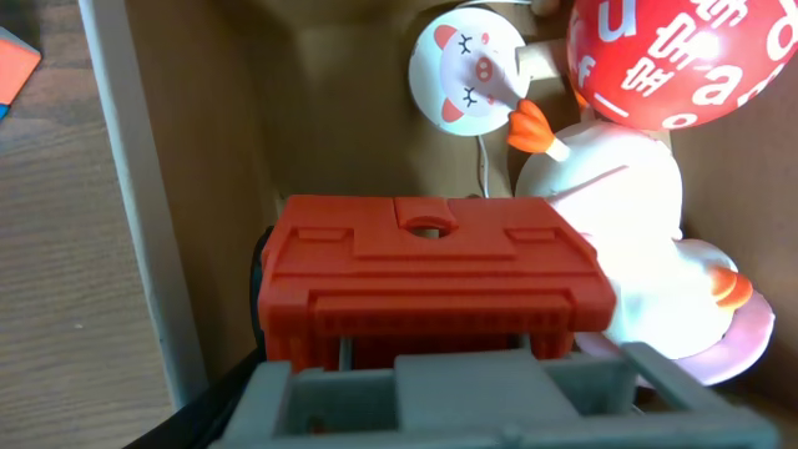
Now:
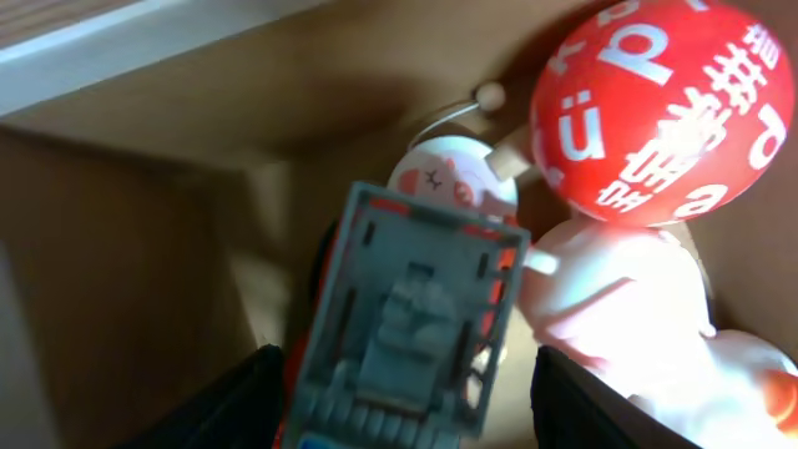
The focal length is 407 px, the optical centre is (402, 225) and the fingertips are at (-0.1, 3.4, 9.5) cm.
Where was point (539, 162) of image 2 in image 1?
[570, 58]
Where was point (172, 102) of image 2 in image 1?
out of view
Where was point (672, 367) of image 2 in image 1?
[644, 250]
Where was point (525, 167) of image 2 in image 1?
[551, 69]
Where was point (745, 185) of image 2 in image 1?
[759, 78]
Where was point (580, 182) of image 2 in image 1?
[609, 65]
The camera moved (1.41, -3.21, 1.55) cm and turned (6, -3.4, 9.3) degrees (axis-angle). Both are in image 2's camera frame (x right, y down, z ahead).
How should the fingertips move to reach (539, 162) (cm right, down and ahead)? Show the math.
In image 1: (570, 58)
Lens distortion: small
Corrected for the turn = (570, 58) rotated by (-6, 3.4, -9.3) degrees = (566, 76)
Disparity in y = 76 − 162 = -86 px
Pixels from centre = 76 − 225 = -149 px
Depth = (focal length × move down − pixels from centre × move ahead) ÷ disparity = (407 × (-3.21) − (-149) × 1.55) ÷ (-86) = (-1306.47 − (-230.95)) ÷ (-86) = -1075.52 ÷ (-86) = 12.5 cm
Right of the camera = (x − centre x) × depth ÷ focal length = (539 − 402) × 12.5 ÷ 407 = 4.2 cm
Down from the camera = (y − centre y) × depth ÷ focal length = (162 − 225) × 12.5 ÷ 407 = -1.9 cm
Offset = (right, down, depth) − fingertips = (4.2, -1.9, 12.5) − (-0.1, 3.4, 9.5) = (4.3, -5.3, 3.0) cm
Would closing now pinch that exact spot? no
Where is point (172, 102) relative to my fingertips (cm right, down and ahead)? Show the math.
In image 1: out of view, so can't triangulate
Estimated depth ≈ 9.5 cm
Right of the camera = (x − centre x) × depth ÷ focal length = (172 − 402) × 9.5 ÷ 407 = -5.4 cm
Down from the camera = (y − centre y) × depth ÷ focal length = (102 − 225) × 9.5 ÷ 407 = -2.9 cm
Offset = (right, down, depth) − fingertips = (-5.4, -2.9, 9.5) − (-0.1, 3.4, 9.5) = (-5.3, -6.3, 0.0) cm
Would closing now pinch that exact spot? no
